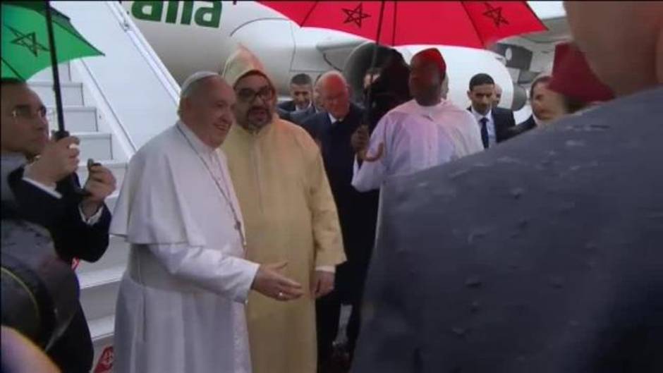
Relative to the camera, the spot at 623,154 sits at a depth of 2.67 m.
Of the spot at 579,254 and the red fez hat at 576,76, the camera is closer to the spot at 579,254.
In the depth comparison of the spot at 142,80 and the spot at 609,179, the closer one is the spot at 609,179.
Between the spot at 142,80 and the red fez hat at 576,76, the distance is 1.30 m.
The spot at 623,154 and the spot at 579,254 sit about 0.25 m from each other.
